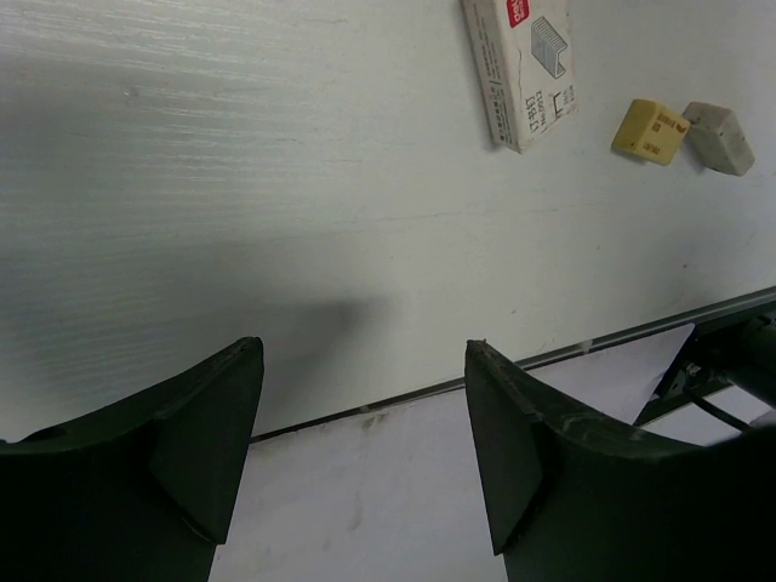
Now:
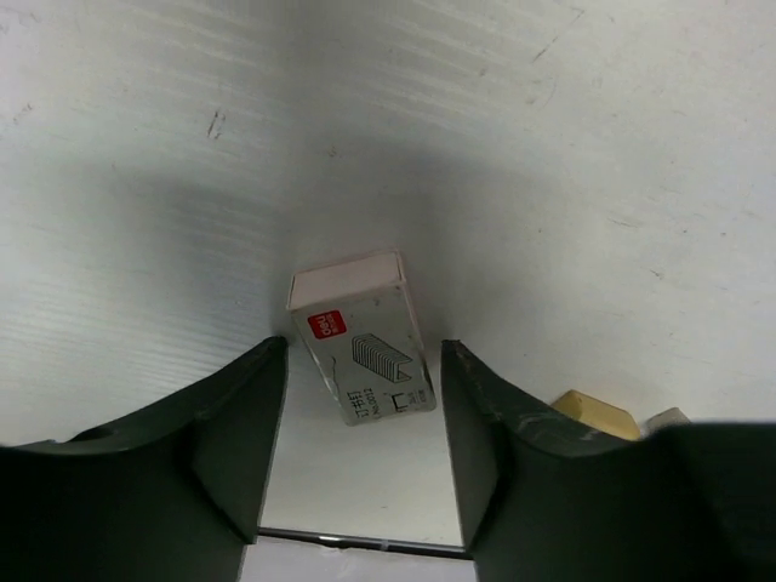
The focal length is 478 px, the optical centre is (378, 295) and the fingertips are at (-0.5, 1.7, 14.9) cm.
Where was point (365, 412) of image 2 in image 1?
[536, 125]
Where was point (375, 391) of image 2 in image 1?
[543, 93]
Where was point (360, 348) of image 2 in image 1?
[536, 37]
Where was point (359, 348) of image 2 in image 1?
[535, 37]
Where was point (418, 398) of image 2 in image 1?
[569, 96]
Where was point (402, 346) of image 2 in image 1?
[562, 28]
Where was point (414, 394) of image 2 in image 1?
[567, 92]
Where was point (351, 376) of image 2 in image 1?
[529, 76]
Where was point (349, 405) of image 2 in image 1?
[526, 117]
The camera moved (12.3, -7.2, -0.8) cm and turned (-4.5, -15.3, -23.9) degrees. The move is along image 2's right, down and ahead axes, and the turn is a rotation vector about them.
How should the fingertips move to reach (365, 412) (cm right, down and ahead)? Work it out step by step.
Match in image 1: (536, 125)
Lens distortion: small
Corrected for the turn = (536, 125) rotated by (4.5, 15.3, 23.9) degrees = (779, 175)
Parallax in x = 779 − 365 = 414 px
Pixels from centre = 779 − 378 = 401 px
Depth = (focal length × move right − pixels from centre × move ahead) ÷ parallax = (478 × 12.3 − 401 × (-0.8)) ÷ 414 = (5879.4 − (-320.8)) ÷ 414 = 6200.2 ÷ 414 = 15.0 cm
Right of the camera = (x − centre x) × depth ÷ focal length = (365 − 378) × 15.0 ÷ 478 = -0.4 cm
Down from the camera = (y − centre y) × depth ÷ focal length = (412 − 295) × 15.0 ÷ 478 = 3.7 cm
Offset = (right, down, depth) − fingertips = (-0.4, 3.7, 15.0) − (-0.5, 1.7, 14.9) = (0.1, 2.0, 0.1) cm
If I closed now, would that point be between the fingertips? maybe
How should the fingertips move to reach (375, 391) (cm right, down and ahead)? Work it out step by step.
Match in image 1: (543, 93)
Lens distortion: small
Corrected for the turn = (543, 93) rotated by (4.5, 15.3, 23.9) degrees = (807, 142)
Parallax in x = 807 − 375 = 432 px
Pixels from centre = 807 − 378 = 429 px
Depth = (focal length × move right − pixels from centre × move ahead) ÷ parallax = (478 × 12.3 − 429 × (-0.8)) ÷ 432 = (5879.4 − (-343.2)) ÷ 432 = 6222.6 ÷ 432 = 14.4 cm
Right of the camera = (x − centre x) × depth ÷ focal length = (375 − 378) × 14.4 ÷ 478 = -0.1 cm
Down from the camera = (y − centre y) × depth ÷ focal length = (391 − 295) × 14.4 ÷ 478 = 2.9 cm
Offset = (right, down, depth) − fingertips = (-0.1, 2.9, 14.4) − (-0.5, 1.7, 14.9) = (0.4, 1.2, -0.5) cm
If I closed now, would that point be between the fingertips? yes
